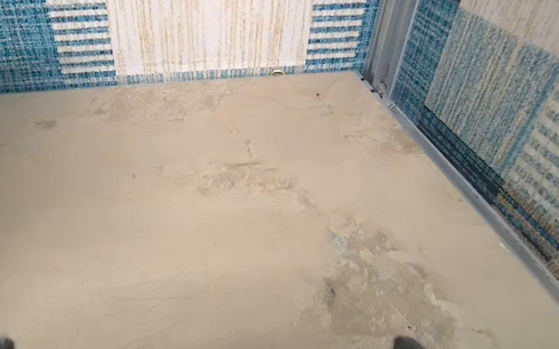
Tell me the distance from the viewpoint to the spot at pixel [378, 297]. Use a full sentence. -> The range from the camera to the spot at pixel [378, 297] is 10.8 in.
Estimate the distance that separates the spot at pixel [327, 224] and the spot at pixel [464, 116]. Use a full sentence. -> distance from the spot at pixel [327, 224] to the spot at pixel [464, 116] is roughly 8.7 in
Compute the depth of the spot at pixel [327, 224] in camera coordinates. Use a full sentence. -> The spot at pixel [327, 224] has a depth from the camera of 12.4 in.
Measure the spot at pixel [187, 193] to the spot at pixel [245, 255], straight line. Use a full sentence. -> The spot at pixel [245, 255] lies at a distance from the spot at pixel [187, 193] of about 2.9 in.
